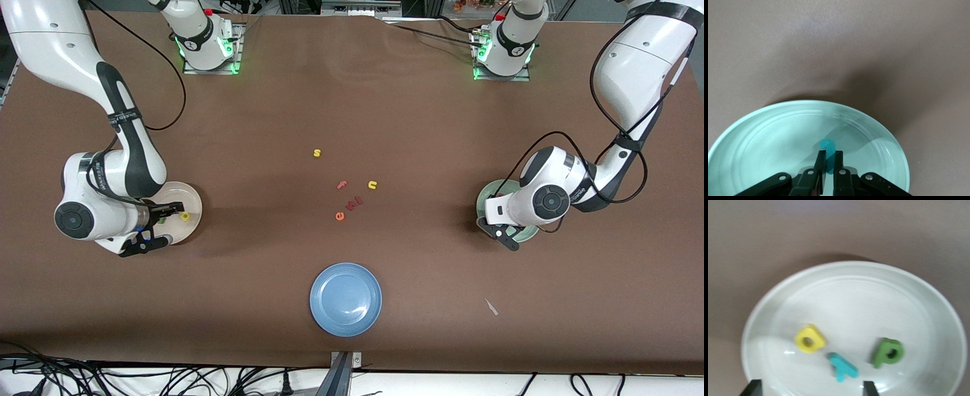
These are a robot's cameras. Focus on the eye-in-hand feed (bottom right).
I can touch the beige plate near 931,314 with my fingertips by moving 10 centimeters to the right, 5 centimeters up and 3 centimeters forward.
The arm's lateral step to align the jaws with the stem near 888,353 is 7 centimeters to the right.
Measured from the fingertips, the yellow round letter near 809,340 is 6 centimeters away.
